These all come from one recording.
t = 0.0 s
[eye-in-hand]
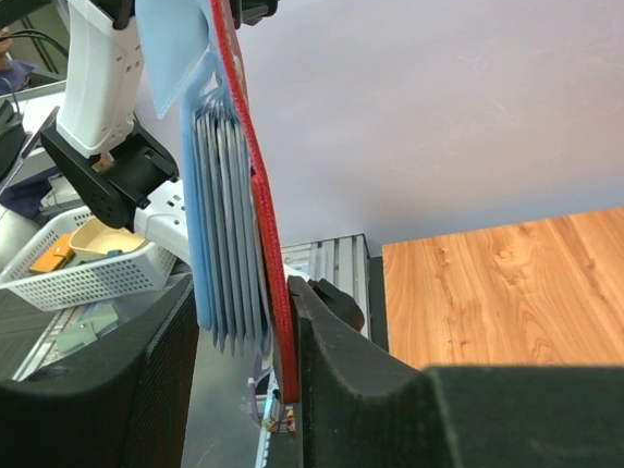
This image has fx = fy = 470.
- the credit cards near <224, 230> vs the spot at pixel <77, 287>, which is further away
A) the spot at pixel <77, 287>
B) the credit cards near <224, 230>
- A) the spot at pixel <77, 287>
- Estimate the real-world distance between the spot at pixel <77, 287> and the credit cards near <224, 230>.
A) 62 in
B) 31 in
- B) 31 in
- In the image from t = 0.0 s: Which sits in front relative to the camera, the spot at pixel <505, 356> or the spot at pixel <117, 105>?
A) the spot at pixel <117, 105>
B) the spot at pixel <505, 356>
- A) the spot at pixel <117, 105>
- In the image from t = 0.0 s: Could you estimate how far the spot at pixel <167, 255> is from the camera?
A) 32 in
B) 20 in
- A) 32 in
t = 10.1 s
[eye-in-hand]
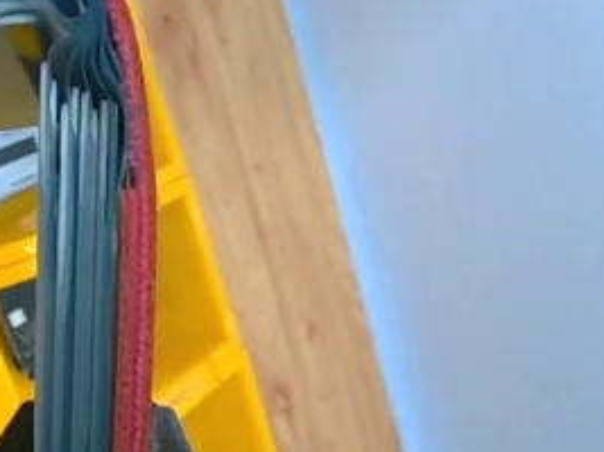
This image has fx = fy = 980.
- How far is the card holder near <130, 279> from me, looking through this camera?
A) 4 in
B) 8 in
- A) 4 in
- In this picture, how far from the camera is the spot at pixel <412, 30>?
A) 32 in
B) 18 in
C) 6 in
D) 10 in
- A) 32 in
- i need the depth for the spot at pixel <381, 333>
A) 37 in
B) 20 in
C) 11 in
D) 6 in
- A) 37 in
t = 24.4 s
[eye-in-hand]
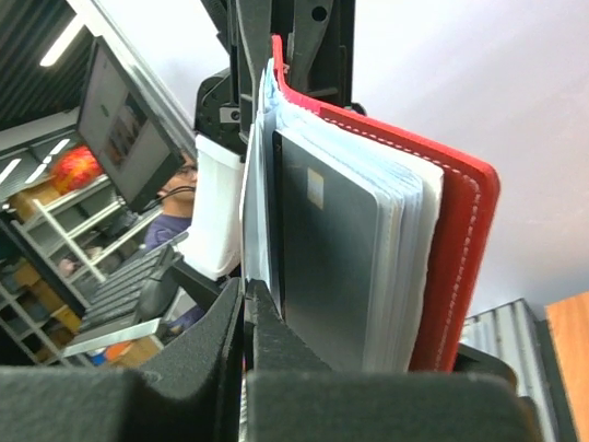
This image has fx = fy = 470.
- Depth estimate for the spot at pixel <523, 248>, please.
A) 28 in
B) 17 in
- A) 28 in
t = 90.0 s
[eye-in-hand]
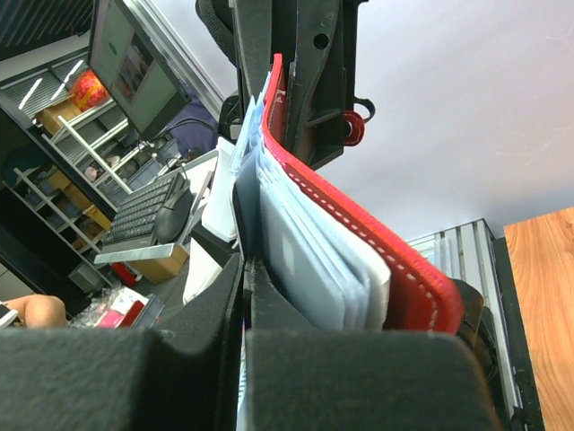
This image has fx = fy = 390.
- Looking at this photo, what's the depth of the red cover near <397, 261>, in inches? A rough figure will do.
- 3 in
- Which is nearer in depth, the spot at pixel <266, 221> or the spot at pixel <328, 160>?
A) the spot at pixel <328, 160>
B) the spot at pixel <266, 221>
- B) the spot at pixel <266, 221>
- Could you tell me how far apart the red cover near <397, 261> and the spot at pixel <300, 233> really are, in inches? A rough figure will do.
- 1 in
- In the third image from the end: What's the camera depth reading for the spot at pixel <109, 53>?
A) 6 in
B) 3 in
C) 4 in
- C) 4 in
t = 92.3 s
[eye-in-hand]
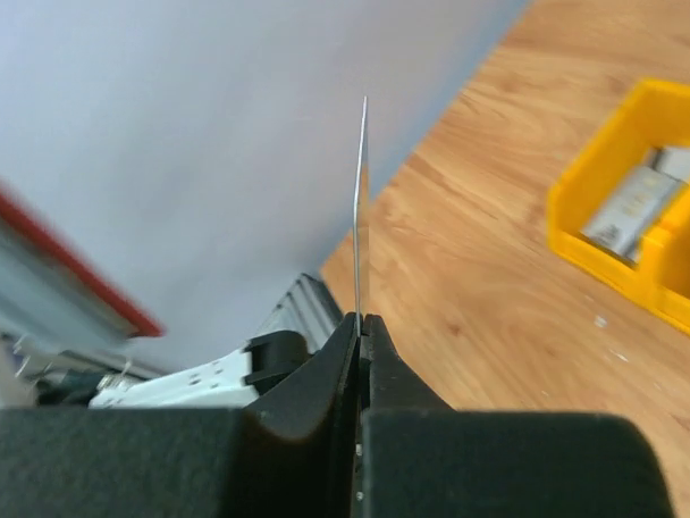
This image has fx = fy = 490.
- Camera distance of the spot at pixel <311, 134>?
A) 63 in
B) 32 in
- B) 32 in
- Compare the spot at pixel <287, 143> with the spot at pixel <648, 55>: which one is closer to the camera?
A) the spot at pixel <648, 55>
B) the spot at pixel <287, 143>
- A) the spot at pixel <648, 55>
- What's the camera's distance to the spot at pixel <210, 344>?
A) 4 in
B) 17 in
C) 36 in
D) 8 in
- C) 36 in
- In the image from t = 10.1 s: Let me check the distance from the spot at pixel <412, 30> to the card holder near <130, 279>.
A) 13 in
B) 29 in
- B) 29 in
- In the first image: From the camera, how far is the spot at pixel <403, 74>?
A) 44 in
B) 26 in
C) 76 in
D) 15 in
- B) 26 in
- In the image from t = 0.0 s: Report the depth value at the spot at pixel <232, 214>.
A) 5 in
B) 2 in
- A) 5 in
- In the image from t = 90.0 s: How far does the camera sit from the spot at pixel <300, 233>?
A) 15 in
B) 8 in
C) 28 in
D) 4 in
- D) 4 in
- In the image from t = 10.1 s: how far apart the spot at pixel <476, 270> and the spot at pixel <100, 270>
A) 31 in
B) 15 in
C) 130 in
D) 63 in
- A) 31 in
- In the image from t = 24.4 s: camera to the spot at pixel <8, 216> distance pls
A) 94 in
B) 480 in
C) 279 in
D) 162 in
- D) 162 in
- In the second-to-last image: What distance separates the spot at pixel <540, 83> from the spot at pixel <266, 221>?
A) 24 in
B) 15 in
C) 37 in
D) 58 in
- A) 24 in
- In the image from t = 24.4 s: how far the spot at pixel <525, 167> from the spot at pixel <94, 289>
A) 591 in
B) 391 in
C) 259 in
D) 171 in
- D) 171 in
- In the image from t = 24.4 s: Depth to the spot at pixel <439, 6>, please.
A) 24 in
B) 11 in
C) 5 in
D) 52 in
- A) 24 in
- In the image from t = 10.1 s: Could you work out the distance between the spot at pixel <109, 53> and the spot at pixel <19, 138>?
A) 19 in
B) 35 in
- A) 19 in
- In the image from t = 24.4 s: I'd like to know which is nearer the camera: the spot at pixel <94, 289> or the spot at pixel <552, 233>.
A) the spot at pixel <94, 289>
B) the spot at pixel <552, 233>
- B) the spot at pixel <552, 233>
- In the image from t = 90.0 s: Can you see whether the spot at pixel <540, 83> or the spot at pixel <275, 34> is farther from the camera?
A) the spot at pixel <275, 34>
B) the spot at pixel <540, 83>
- B) the spot at pixel <540, 83>
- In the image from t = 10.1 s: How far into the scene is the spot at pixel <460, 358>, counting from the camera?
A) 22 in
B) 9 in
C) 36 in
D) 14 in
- C) 36 in
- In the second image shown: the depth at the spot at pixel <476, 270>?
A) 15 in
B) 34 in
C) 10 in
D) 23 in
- B) 34 in
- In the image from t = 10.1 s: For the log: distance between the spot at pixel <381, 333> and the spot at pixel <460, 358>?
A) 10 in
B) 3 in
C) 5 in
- B) 3 in
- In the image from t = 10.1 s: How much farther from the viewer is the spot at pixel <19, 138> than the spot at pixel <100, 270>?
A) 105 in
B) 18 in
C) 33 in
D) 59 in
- B) 18 in
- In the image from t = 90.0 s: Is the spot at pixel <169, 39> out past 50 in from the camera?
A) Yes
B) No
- B) No
